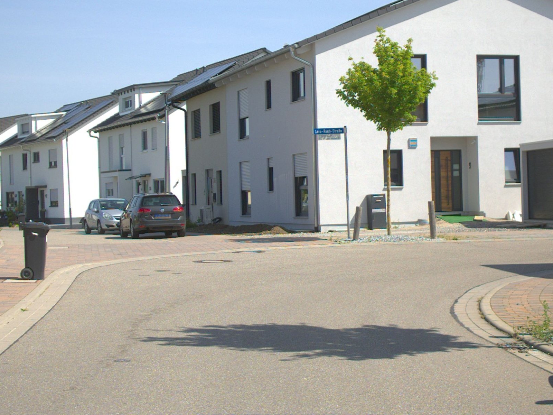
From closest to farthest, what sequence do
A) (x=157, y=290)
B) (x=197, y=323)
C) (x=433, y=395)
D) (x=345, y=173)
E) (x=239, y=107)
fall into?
(x=433, y=395)
(x=197, y=323)
(x=157, y=290)
(x=345, y=173)
(x=239, y=107)

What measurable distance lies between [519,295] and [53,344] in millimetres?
7599

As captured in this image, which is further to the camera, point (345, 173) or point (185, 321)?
point (345, 173)

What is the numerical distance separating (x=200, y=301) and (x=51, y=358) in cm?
561

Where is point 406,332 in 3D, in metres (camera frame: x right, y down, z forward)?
(1.44, 1.37, 13.12)

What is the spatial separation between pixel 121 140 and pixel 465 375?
6409cm

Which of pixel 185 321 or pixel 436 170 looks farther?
pixel 436 170

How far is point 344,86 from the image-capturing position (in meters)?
37.8

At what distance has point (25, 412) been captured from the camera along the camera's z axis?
323 inches

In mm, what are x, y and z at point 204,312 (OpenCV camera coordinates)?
(-912, 1311, 14927)

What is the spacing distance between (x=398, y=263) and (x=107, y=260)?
6.21m

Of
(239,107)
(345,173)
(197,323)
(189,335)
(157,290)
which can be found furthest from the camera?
(239,107)

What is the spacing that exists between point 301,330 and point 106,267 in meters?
10.6

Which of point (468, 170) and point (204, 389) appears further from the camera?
point (468, 170)

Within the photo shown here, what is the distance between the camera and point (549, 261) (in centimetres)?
2409

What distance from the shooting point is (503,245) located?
2854 cm

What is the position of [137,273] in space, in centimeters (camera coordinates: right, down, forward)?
(-250, 118, 2126)

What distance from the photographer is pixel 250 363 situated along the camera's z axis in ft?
34.7

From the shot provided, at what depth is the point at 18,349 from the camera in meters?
11.4

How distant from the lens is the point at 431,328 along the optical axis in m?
13.5

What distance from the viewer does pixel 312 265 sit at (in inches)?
923

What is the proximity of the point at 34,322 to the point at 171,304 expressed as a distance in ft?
8.26

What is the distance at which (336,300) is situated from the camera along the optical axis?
16.5 metres
